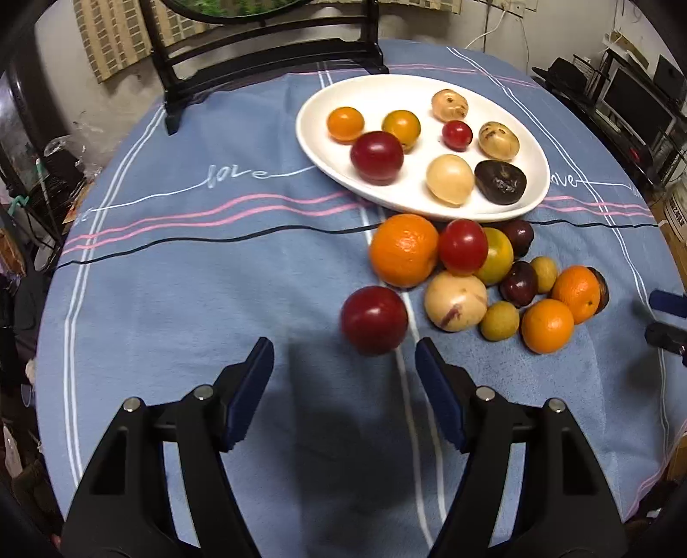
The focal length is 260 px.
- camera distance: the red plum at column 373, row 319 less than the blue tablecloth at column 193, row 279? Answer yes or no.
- Yes
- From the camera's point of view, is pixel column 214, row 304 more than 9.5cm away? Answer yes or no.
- Yes
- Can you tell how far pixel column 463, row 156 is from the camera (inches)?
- Estimated at 8.9in.
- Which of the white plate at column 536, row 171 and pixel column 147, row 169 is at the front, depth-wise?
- It's the white plate at column 536, row 171.
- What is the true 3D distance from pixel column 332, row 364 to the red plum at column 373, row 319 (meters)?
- Best guess: 0.040m.
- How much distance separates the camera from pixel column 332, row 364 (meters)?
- 0.147m or so.
